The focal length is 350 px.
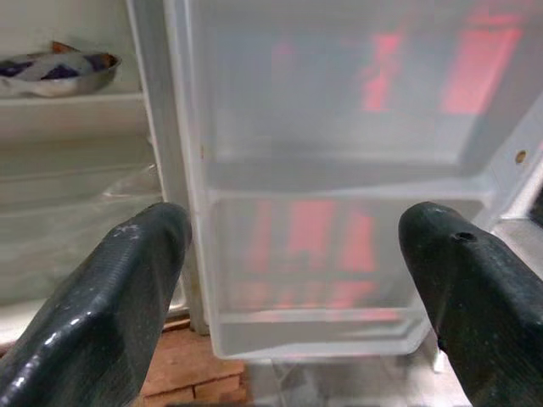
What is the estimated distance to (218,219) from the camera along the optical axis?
0.389 m

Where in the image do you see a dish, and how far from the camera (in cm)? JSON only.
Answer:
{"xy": [59, 69], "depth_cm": 45.9}

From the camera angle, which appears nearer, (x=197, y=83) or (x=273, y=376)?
(x=197, y=83)

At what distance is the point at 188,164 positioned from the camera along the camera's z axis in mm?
349

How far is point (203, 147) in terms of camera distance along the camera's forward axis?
347 millimetres

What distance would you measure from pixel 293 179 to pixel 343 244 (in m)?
0.132

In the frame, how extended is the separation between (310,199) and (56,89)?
13.97 inches

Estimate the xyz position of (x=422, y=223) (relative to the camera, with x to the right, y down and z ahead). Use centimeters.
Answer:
(4.0, 0.5, 9.1)

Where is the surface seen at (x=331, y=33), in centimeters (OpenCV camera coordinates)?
(5.1, -14.6, 29.3)

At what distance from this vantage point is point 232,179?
0.365 metres

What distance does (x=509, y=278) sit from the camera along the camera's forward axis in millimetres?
62

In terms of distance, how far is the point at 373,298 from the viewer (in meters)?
0.537

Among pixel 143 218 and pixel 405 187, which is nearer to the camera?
pixel 143 218

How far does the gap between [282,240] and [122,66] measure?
0.354 m

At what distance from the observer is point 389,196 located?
39.6cm

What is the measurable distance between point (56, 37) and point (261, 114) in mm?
531

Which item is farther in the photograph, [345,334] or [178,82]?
[345,334]

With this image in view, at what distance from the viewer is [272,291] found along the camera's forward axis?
19.51 inches
